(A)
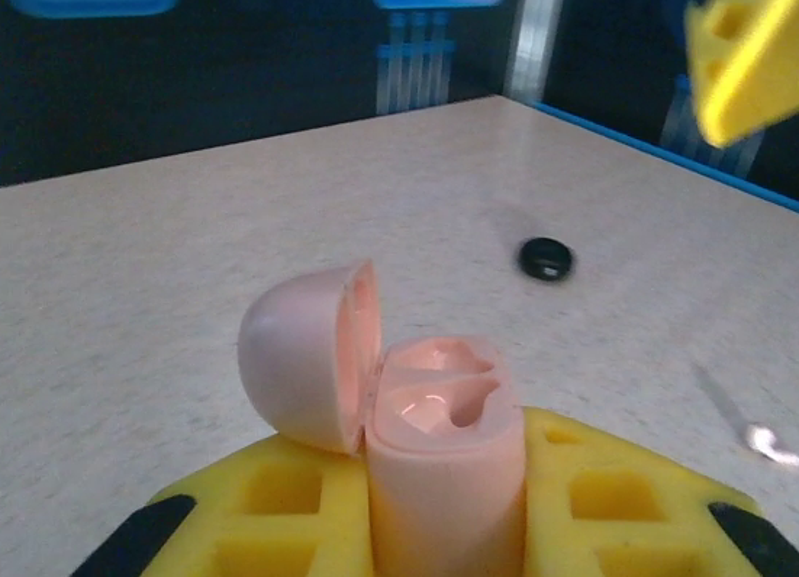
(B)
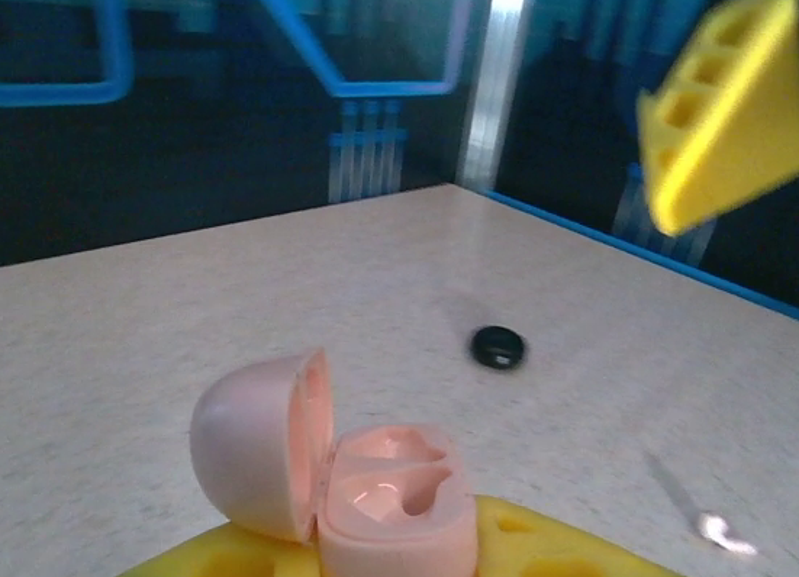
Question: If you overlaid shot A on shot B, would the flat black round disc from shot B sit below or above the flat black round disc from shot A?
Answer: below

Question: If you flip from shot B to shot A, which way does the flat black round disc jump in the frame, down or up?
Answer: up

